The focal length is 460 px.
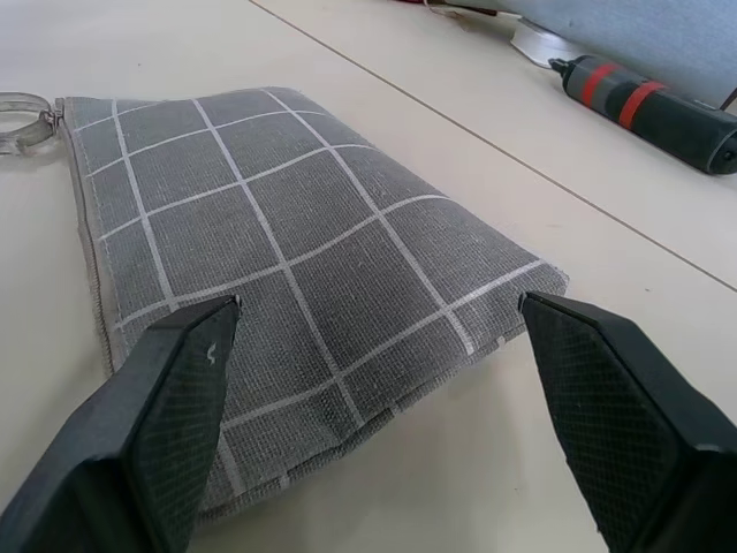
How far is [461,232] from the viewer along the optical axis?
0.141 metres

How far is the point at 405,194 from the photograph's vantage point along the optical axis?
15.3 centimetres

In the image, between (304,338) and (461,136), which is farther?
(461,136)

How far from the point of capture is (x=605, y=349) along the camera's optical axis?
7.1 centimetres

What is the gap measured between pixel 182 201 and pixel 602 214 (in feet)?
0.652

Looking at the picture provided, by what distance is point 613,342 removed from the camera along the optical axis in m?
0.071

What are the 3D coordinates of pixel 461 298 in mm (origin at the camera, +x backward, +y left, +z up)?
(-121, -26, -6)

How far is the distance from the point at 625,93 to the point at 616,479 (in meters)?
0.318

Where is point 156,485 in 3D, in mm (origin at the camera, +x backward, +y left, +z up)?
(-60, 28, -28)

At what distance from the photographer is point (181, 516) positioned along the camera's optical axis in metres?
0.067

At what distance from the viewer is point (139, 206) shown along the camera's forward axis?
159 millimetres

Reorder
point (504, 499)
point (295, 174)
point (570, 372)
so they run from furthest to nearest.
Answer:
1. point (295, 174)
2. point (504, 499)
3. point (570, 372)

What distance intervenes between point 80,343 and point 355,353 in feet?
0.270

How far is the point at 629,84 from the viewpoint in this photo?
0.306 m

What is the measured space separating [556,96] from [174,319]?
34.5 cm

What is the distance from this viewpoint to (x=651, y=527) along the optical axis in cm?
6.0

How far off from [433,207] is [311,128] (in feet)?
0.237

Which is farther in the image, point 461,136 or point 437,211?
point 461,136

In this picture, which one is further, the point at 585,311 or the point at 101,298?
the point at 101,298

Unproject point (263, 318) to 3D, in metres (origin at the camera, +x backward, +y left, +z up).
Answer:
(-0.123, 0.027, -0.011)

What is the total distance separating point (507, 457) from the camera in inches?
4.93

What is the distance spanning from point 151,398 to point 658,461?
69mm

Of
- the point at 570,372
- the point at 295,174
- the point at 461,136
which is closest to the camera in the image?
the point at 570,372
